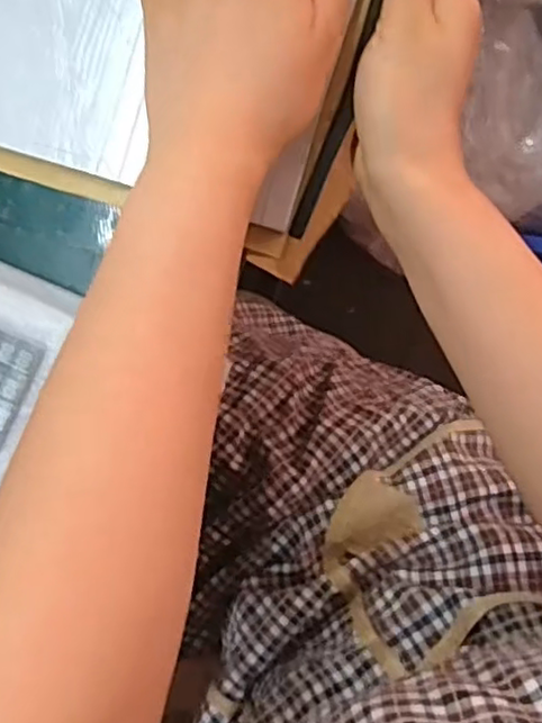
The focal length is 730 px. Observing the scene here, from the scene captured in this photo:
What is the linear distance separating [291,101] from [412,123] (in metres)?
0.05

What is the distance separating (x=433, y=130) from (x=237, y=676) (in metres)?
0.29

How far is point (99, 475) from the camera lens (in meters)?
0.22

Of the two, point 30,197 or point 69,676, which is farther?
point 30,197

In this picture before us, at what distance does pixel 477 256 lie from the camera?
289mm

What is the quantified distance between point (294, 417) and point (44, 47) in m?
0.25

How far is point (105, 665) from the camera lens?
0.22m

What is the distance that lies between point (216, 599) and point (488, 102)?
55.4 centimetres

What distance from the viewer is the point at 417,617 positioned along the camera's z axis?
0.36 metres

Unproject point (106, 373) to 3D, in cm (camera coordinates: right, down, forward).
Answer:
(-5.4, 0.3, 24.1)

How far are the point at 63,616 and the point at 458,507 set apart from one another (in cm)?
26.0

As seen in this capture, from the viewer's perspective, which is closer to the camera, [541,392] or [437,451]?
[541,392]

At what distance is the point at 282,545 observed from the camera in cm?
42.7

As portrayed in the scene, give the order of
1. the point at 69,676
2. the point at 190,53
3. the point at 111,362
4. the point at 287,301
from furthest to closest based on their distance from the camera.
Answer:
the point at 287,301 > the point at 190,53 > the point at 111,362 > the point at 69,676

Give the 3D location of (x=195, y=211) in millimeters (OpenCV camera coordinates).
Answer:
(-27, -55, 259)

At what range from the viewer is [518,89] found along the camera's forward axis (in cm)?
71.8

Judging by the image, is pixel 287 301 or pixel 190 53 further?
pixel 287 301

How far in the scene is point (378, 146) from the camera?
0.29 m

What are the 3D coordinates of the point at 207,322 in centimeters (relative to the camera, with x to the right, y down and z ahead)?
(-2.2, -1.5, 25.6)

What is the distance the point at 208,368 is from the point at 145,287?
36mm

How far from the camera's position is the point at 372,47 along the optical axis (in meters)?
0.29

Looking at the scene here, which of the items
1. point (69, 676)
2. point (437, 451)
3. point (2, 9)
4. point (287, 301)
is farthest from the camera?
point (287, 301)

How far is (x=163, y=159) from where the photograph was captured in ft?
0.90
